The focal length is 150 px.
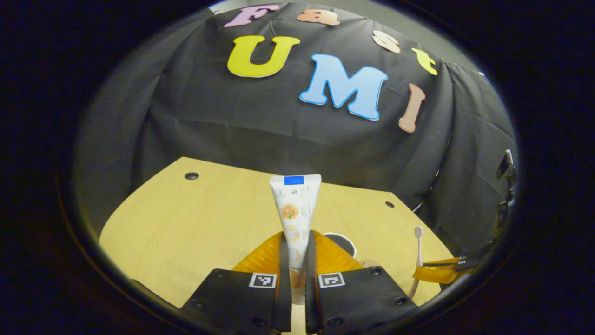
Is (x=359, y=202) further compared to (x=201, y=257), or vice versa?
(x=359, y=202)

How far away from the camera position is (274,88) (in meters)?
0.550

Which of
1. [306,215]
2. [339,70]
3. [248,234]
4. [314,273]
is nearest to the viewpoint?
[314,273]

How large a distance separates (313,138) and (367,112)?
12.00 inches

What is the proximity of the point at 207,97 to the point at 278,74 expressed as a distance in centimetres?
35.9

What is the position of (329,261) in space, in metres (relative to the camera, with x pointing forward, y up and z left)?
(0.087, -0.074, -0.023)

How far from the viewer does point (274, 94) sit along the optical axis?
56.3 cm

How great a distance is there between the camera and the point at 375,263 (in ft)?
0.879

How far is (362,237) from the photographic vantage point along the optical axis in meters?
0.373

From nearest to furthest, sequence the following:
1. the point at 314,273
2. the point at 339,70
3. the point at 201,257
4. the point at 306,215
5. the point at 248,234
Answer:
the point at 314,273 → the point at 306,215 → the point at 201,257 → the point at 248,234 → the point at 339,70

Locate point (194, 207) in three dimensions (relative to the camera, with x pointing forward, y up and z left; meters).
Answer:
(0.315, -0.112, 0.273)

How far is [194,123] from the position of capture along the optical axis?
589 millimetres

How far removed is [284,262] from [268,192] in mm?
419

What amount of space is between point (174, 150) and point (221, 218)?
0.677 meters

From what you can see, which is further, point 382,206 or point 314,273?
point 382,206

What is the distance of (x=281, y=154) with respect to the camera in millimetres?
679

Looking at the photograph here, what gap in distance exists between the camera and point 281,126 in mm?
624

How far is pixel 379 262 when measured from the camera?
0.274 metres

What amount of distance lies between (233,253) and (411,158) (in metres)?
0.961

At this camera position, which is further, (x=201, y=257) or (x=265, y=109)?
(x=265, y=109)

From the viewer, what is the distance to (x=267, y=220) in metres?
0.362

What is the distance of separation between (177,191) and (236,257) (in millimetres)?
299

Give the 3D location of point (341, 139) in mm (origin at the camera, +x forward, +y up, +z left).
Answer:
(655, 162, -206)
